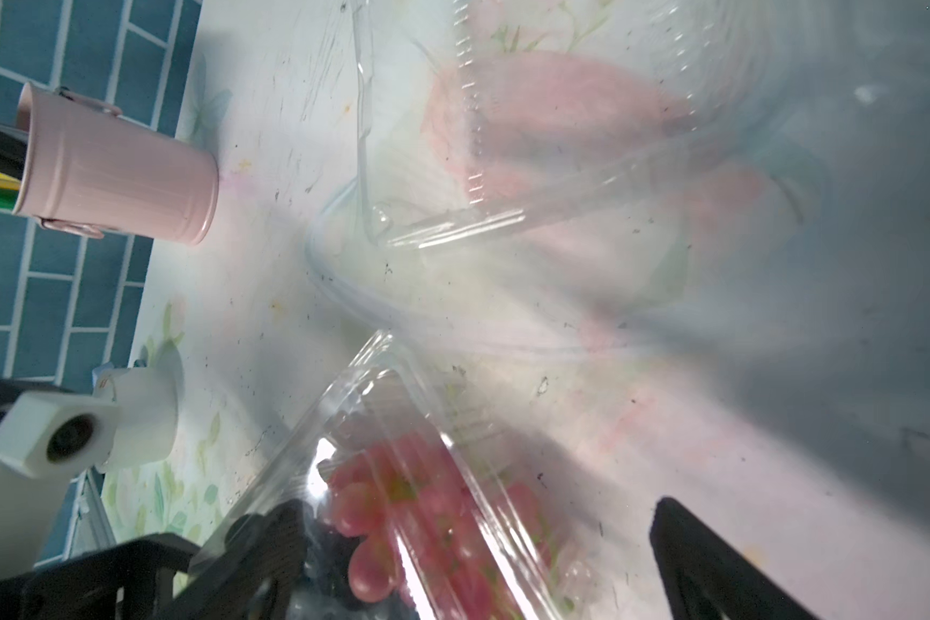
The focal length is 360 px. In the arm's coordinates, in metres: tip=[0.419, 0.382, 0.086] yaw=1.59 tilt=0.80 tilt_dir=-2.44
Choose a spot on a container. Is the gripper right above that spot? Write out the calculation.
Container: at (108, 174)
Going straight down, the gripper lands at: (556, 453)
Error right in the image ≈ -0.327 m
Error up in the image ≈ 0.168 m
Image right, in the arm's axes = (cos(yaw), sin(yaw)) = (cos(1.59), sin(1.59)) = (-0.019, 1.000)
Image up, in the arm's axes = (-sin(yaw), cos(yaw)) = (-1.000, -0.019)
Move = error right · image right + error up · image up = -0.327 · (-0.019, 1.000) + 0.168 · (-1.000, -0.019) = (-0.162, -0.330) m
New position = tip + move = (0.419, 0.382) + (-0.162, -0.330) = (0.257, 0.052) m
Distance to move = √((-0.162)² + (-0.330)²) = 0.368 m
Lined up (within 0.02 m)? 0.368 ≥ 0.02, so no
